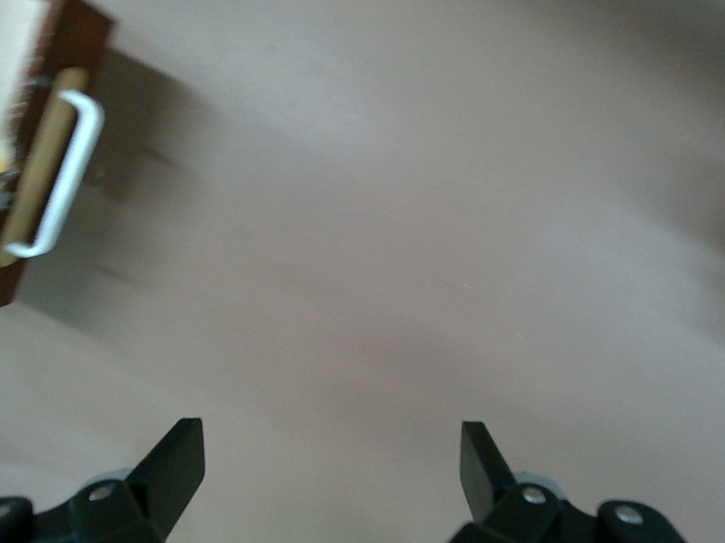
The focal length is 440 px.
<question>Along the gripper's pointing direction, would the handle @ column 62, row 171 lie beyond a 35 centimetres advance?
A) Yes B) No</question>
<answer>B)</answer>
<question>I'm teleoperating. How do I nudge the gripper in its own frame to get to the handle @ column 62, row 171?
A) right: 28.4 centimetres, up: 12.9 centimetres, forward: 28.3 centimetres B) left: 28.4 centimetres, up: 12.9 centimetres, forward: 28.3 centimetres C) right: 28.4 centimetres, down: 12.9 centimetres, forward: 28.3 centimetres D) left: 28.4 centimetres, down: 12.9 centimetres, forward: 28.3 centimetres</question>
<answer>B)</answer>
